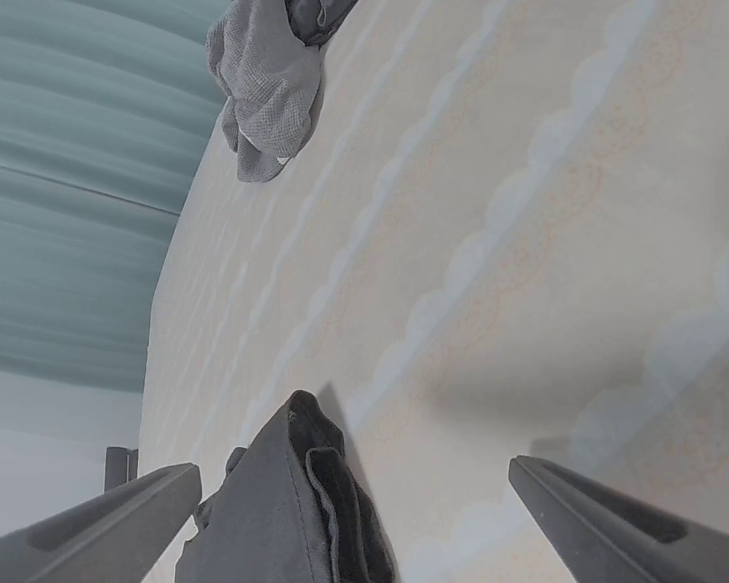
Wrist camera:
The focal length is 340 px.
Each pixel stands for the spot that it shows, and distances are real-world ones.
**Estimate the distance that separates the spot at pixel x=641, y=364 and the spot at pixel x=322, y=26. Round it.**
41 centimetres

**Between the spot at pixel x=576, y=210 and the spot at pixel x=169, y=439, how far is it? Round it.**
67 centimetres

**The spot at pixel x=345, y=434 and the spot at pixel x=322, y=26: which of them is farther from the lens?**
The spot at pixel x=322, y=26

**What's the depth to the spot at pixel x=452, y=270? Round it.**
14 centimetres

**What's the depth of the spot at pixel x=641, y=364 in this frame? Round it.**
8 centimetres

